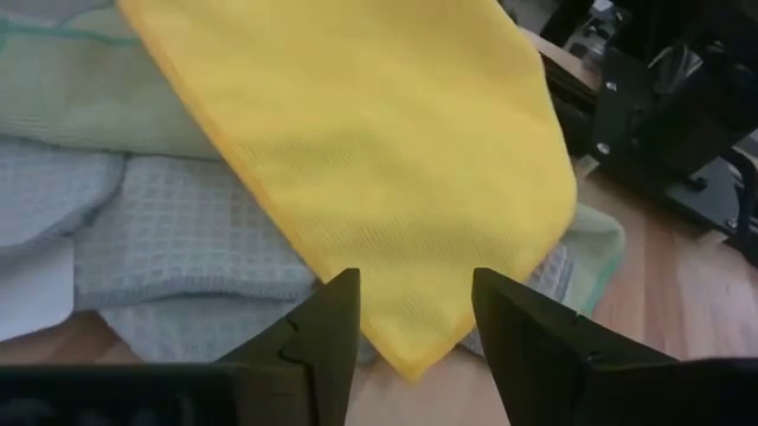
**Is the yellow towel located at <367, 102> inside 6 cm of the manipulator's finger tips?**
no

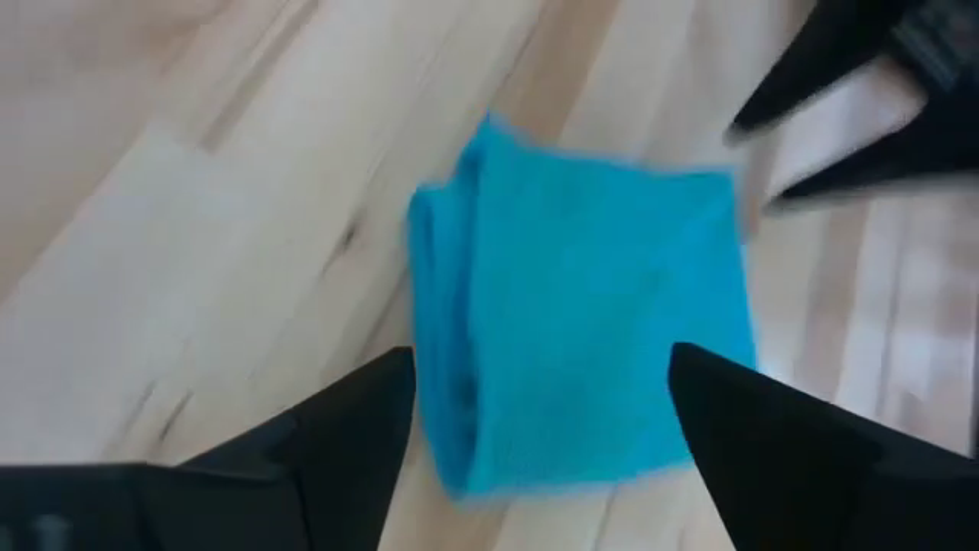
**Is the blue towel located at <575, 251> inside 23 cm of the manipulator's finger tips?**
yes

